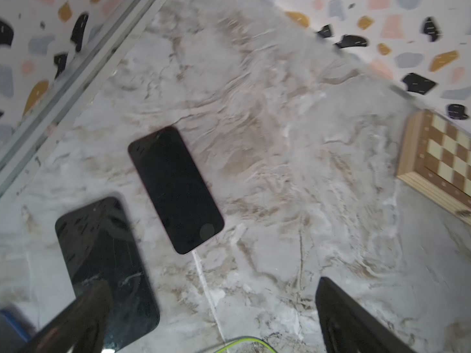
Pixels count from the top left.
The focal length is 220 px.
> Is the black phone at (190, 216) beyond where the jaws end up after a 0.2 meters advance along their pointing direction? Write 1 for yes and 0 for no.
0
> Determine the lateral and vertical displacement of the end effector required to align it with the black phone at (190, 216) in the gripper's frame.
left: 0.029 meters, then down: 0.085 meters
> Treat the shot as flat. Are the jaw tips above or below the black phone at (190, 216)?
below
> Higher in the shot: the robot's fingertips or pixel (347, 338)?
the robot's fingertips
